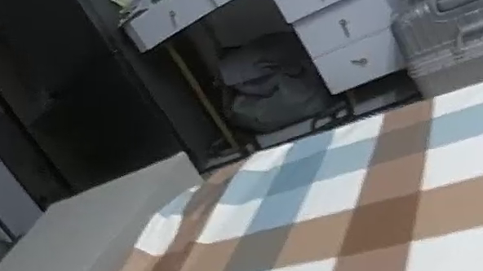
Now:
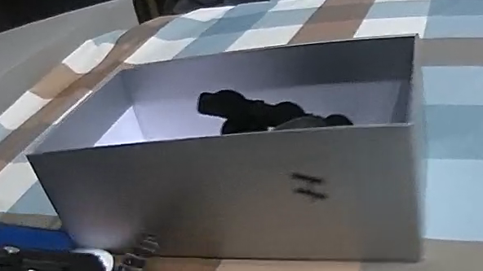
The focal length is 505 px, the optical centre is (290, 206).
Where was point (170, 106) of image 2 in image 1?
out of view
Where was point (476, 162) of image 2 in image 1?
out of view
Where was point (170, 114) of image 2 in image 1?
out of view
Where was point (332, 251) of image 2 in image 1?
out of view
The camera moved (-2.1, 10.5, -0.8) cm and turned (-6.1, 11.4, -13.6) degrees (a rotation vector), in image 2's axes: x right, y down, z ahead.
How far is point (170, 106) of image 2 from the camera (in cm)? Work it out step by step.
Same point in image 1: out of view, so can't triangulate
Depth ≈ 29.7 cm
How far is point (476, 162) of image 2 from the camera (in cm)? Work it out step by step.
Same point in image 1: out of view, so can't triangulate
Depth ≈ 24.8 cm
